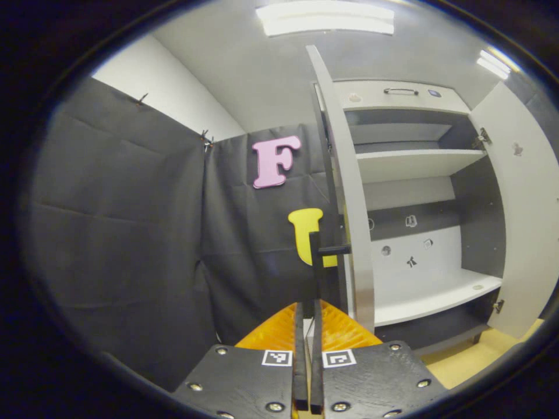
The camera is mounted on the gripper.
[request] Report the depth value at the point at (211, 287). (Unit: cm)
[reply] About 78.6cm.
[request] Looking at this photo, what's the depth of the point at (228, 302) in cm?
[reply] Somewhere near 74.7cm.
[request] How far are the point at (250, 153) and the point at (228, 302) from each other in cm?
[reply] It's about 78.4cm.
[request] I'd like the distance from the camera to the point at (250, 284). (Unit: cm)
[reply] It's 72.2cm away.
[request] How much distance separates the camera from the point at (250, 153) in cm?
[reply] It's 81.9cm away.
